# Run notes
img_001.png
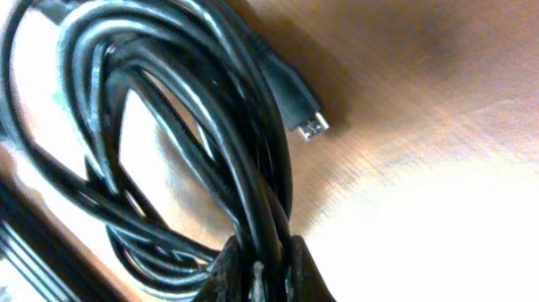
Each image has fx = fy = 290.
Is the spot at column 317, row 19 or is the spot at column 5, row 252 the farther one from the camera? spot at column 5, row 252
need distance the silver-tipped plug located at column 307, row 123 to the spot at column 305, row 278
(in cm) 5.9
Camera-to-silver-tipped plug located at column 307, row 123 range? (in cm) 10.9
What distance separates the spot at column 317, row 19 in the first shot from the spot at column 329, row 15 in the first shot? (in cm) 0.4
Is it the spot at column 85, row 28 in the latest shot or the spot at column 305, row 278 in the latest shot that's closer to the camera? spot at column 305, row 278 in the latest shot
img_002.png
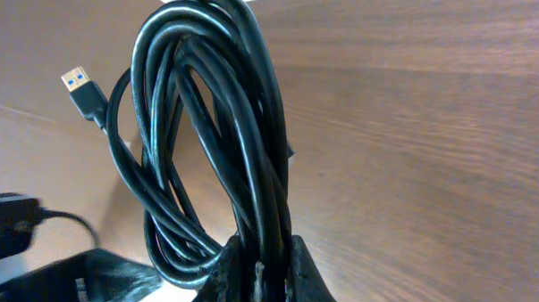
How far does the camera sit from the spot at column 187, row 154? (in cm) 64.2
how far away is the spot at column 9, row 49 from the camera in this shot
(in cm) 62.4
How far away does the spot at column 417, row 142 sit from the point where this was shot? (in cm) 33.6
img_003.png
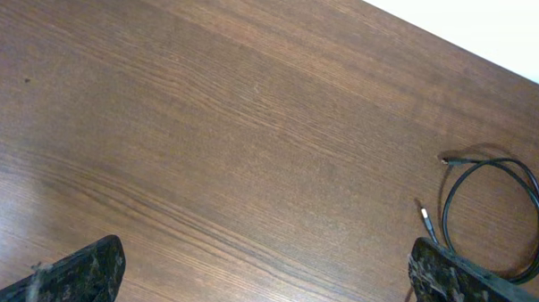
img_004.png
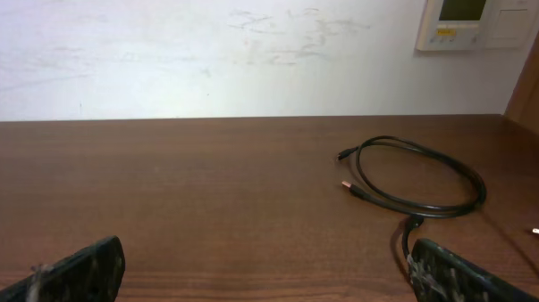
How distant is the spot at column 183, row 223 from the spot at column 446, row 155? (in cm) 41.7
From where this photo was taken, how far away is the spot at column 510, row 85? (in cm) 62.5
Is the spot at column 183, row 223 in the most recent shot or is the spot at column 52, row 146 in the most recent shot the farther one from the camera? spot at column 52, row 146 in the most recent shot
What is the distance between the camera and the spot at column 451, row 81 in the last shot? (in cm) 61.3
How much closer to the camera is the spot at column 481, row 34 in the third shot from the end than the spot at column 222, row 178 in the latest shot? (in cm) 10.6
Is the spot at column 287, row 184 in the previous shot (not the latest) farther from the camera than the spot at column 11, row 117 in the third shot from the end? nope
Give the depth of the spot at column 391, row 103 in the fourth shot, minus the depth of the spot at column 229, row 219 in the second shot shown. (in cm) 12.9
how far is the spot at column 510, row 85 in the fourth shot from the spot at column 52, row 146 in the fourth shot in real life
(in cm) 92.2
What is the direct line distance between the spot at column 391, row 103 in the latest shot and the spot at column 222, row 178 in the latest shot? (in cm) 41.8
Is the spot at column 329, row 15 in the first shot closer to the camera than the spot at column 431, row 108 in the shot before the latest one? yep
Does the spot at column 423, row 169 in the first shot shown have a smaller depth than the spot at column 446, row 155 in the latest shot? yep
